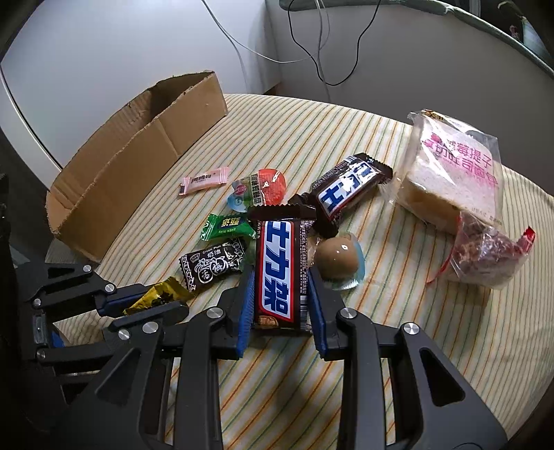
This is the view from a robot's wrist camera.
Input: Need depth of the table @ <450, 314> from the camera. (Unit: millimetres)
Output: 94
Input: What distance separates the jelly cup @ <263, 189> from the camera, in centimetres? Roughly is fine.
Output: 15
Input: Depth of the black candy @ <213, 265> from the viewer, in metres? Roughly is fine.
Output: 0.13
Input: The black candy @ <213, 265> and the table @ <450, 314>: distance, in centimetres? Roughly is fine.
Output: 16
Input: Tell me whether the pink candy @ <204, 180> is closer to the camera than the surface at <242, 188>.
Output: No
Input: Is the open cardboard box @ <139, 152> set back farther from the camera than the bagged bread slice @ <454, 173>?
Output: Yes
